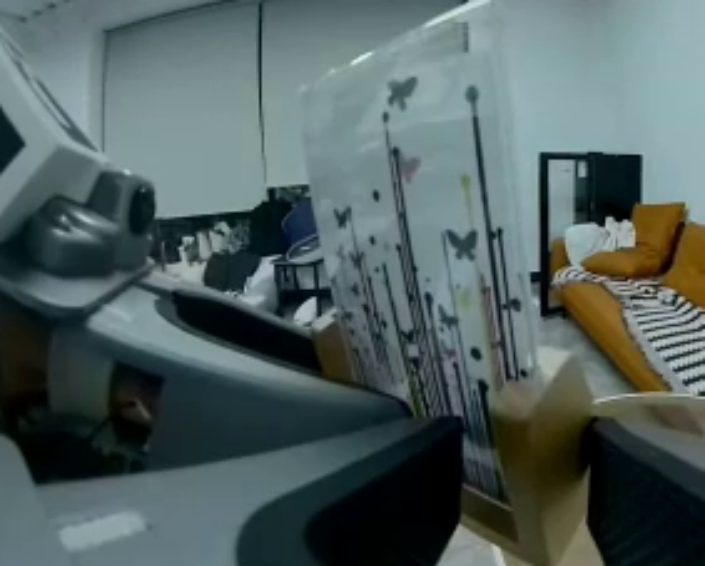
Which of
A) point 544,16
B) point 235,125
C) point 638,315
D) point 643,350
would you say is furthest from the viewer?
point 235,125

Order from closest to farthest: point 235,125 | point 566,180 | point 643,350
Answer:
point 643,350 < point 566,180 < point 235,125

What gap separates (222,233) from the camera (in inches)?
130.25

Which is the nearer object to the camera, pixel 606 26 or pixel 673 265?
pixel 673 265

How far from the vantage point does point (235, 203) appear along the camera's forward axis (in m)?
3.288

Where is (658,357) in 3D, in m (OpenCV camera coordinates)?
(0.843, 0.252, 0.827)

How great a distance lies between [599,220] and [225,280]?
2.628 metres

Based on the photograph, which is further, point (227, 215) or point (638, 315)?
point (227, 215)

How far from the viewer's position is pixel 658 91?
136.5 centimetres

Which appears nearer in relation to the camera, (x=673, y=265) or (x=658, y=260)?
(x=673, y=265)

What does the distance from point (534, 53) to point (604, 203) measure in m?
1.298

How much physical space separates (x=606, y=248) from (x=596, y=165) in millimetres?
536

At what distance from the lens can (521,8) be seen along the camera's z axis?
2.122 metres

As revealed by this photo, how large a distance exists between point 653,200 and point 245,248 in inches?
116.51

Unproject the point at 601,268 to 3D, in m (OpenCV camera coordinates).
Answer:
(1.163, -0.049, 1.516)

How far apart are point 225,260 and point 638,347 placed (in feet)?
9.369

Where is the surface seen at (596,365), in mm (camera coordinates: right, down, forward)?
(1052, 411, 1434)

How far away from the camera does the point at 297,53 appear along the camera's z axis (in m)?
2.842

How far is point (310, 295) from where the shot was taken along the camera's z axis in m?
2.951

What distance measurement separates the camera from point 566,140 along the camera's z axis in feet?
7.459

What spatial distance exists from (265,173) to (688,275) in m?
3.027

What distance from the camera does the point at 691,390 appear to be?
66.2 centimetres

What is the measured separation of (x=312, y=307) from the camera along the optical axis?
8.854 feet
